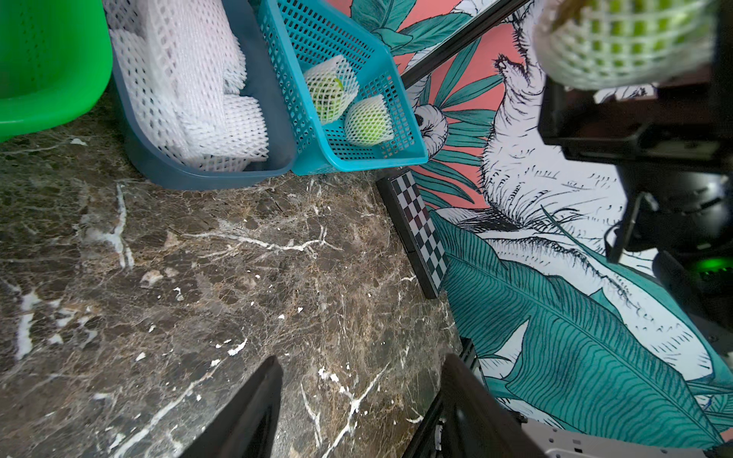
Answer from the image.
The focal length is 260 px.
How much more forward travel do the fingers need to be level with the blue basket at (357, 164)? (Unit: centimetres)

26.9

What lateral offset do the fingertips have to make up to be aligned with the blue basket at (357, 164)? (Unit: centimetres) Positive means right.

-0.3

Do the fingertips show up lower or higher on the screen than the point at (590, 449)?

higher

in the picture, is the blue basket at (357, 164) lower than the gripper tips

no

